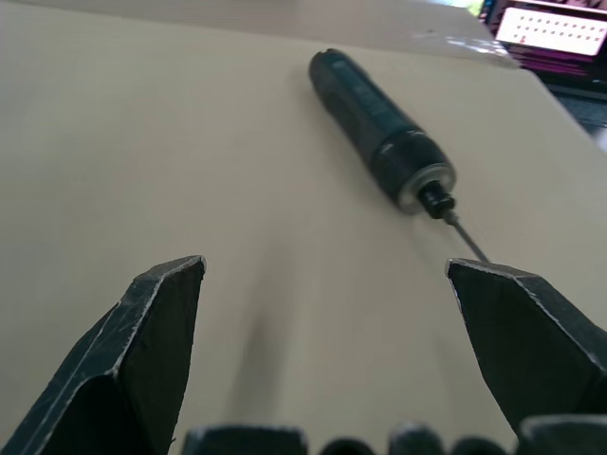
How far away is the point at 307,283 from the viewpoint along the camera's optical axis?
0.156 metres

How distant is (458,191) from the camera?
0.665ft

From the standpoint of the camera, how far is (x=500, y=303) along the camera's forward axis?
7.9cm

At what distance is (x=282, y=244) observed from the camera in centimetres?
16.8

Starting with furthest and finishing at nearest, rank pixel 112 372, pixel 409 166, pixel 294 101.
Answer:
pixel 294 101 → pixel 409 166 → pixel 112 372

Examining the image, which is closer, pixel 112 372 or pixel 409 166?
pixel 112 372

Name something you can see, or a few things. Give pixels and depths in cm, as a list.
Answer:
- screwdriver [379, 128]: 20.2 cm

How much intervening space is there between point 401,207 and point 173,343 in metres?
0.143

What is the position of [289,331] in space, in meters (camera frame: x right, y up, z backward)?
(-0.005, -0.039, -0.140)

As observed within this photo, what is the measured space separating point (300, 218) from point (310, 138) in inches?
2.59

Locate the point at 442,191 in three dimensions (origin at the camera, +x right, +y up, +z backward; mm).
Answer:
(68, 17, -181)

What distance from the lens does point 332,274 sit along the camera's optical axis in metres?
0.160

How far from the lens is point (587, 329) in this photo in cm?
6.2

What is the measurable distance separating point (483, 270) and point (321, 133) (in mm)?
163

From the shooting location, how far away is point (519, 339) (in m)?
0.072

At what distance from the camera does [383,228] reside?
0.185 metres

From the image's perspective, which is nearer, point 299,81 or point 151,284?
point 151,284

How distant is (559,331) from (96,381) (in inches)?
2.99
